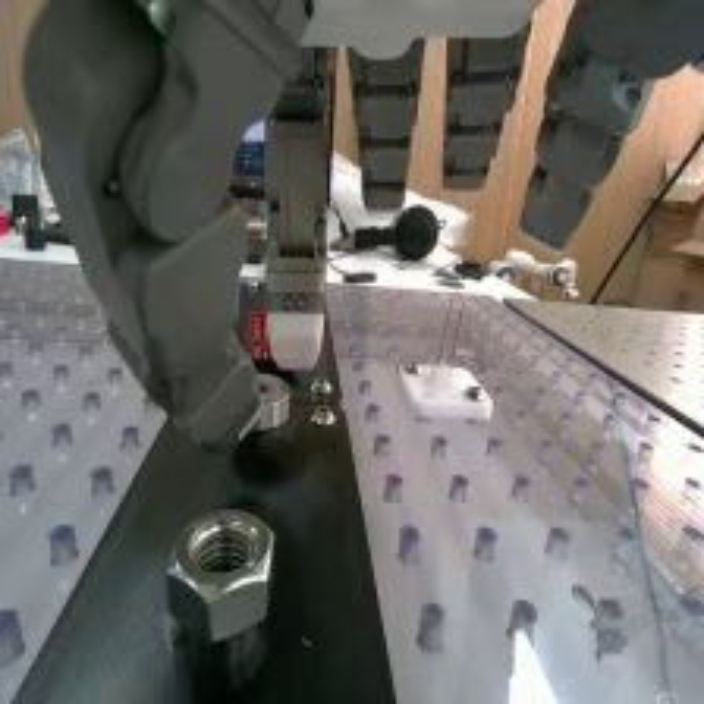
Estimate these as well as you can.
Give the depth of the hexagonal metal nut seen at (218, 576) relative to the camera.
7.5 cm.
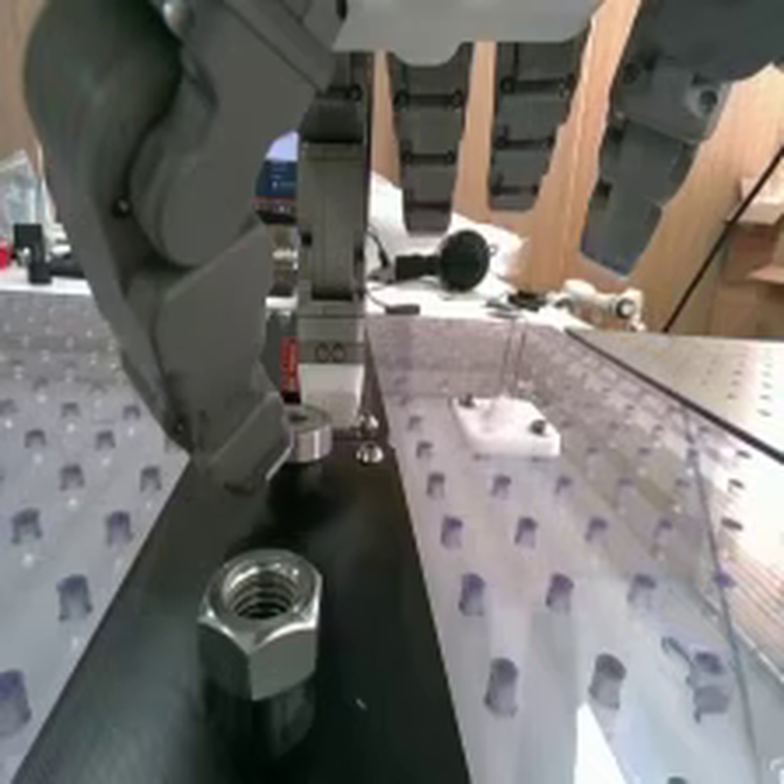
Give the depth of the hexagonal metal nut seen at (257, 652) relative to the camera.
6.9 cm.
